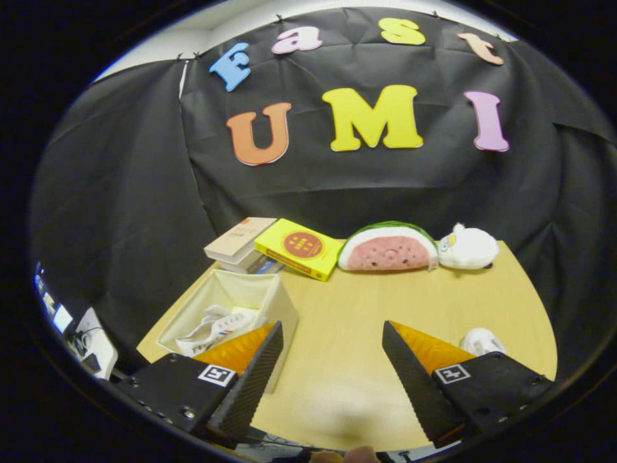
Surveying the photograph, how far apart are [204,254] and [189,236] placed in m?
0.16

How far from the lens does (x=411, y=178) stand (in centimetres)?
70.6

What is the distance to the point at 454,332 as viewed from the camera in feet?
1.03

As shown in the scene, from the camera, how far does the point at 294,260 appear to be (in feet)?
2.01

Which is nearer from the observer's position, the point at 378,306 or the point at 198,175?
the point at 378,306

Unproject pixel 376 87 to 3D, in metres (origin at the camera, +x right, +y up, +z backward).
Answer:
(0.228, 0.638, -0.567)

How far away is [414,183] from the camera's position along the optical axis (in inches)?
27.92

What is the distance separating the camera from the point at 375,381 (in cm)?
27.1

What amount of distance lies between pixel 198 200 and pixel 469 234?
4.111 feet

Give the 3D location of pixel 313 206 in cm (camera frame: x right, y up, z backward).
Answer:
(2.2, 12.6, -89.4)

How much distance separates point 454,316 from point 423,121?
0.75m

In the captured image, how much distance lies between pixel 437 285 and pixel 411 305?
0.11 meters

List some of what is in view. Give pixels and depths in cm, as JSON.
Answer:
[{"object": "flat box", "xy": [299, 250], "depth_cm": 64.8}, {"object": "small plush animal", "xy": [468, 248], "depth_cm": 45.7}, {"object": "watermelon plush", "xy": [389, 248], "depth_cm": 54.1}, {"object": "tabletop", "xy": [357, 308], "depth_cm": 46.9}, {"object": "storage box", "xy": [229, 305], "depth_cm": 49.2}]

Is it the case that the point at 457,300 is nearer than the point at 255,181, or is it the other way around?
the point at 457,300

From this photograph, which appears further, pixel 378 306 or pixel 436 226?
pixel 436 226

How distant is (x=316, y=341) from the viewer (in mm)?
401

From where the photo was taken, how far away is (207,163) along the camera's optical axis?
952 mm

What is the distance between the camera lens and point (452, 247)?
0.50m
